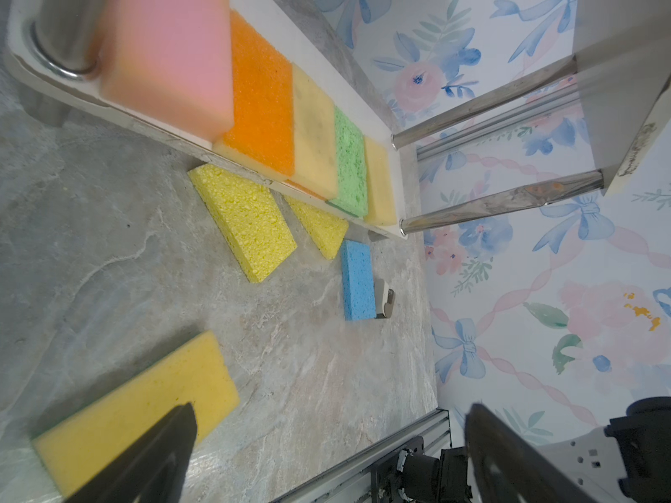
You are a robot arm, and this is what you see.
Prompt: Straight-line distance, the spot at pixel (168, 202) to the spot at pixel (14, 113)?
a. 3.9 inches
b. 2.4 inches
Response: a

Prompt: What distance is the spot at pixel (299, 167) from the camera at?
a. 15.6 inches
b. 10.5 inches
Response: b

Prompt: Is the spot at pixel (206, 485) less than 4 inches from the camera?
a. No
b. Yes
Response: a

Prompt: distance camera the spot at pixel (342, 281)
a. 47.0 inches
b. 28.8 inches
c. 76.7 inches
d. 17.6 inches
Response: d

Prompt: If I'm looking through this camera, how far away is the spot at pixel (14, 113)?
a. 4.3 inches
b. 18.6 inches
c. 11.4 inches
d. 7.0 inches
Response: d

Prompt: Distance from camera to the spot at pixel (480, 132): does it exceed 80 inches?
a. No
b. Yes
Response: a

